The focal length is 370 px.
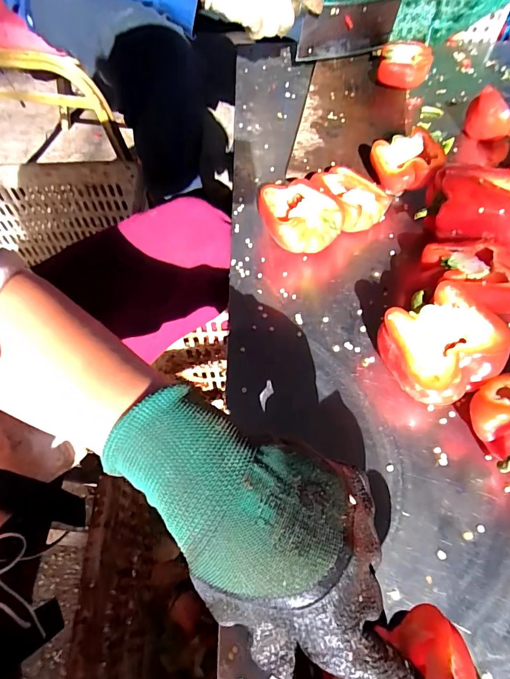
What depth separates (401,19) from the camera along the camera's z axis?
78.2 centimetres

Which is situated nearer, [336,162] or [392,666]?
[392,666]

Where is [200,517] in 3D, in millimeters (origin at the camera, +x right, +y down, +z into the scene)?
(-25, 80, 164)

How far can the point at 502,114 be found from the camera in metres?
0.555

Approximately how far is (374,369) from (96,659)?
38.2 centimetres

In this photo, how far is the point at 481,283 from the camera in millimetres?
356

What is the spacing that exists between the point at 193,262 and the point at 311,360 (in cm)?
17.9

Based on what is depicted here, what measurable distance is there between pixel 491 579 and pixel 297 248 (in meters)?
0.351

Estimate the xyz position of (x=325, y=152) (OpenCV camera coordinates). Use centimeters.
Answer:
(10.3, -27.0, 55.3)

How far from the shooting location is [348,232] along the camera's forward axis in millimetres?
481

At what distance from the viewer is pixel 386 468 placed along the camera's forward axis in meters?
0.318

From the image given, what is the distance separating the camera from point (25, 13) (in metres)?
0.690

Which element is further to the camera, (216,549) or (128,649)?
(128,649)

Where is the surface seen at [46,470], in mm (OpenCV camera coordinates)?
(-196, 123, 342)

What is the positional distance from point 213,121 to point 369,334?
47.32 inches

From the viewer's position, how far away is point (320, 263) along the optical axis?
480 mm

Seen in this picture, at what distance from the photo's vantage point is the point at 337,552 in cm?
15.7

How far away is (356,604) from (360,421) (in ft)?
0.653

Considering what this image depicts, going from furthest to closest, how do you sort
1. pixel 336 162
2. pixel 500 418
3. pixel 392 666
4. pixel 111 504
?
pixel 336 162 → pixel 111 504 → pixel 500 418 → pixel 392 666

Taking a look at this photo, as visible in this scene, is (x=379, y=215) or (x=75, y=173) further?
(x=75, y=173)

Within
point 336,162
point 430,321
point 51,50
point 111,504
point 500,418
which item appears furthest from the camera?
point 51,50

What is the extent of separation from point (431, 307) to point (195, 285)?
27.4 centimetres

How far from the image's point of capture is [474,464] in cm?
32.0
